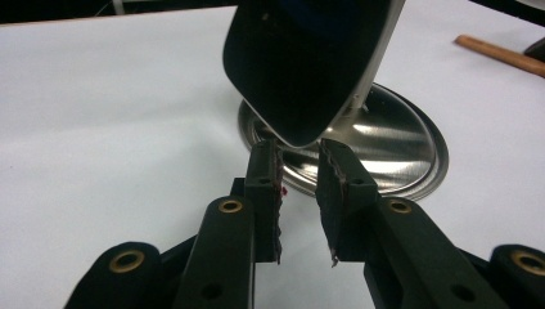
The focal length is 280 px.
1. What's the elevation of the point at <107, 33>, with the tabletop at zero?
It's 0.0 centimeters up.
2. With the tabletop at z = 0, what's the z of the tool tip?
The drop is 5.3 centimeters.
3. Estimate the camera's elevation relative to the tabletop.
The camera is at 12.5 centimeters.
